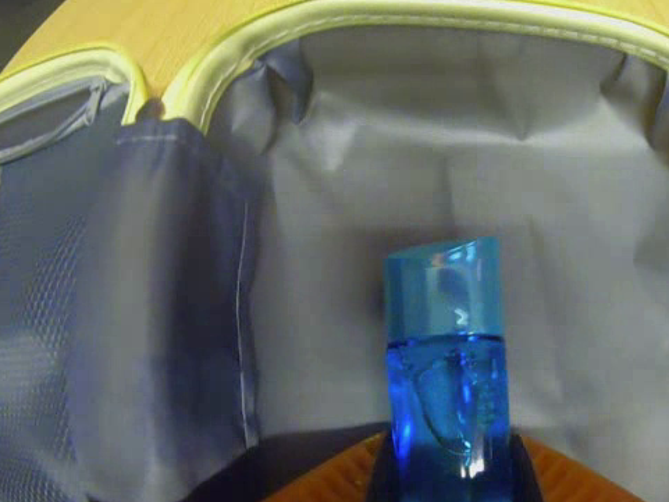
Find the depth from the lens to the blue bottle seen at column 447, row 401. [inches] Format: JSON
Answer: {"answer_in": 4.5}
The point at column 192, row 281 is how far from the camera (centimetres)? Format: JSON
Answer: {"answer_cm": 12.4}
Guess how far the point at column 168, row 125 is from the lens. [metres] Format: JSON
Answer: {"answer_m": 0.126}
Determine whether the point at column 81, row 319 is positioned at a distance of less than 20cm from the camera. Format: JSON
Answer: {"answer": true}
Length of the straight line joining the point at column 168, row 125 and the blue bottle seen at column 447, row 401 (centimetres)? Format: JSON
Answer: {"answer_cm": 12.2}
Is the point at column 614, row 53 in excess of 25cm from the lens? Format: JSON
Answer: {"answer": false}
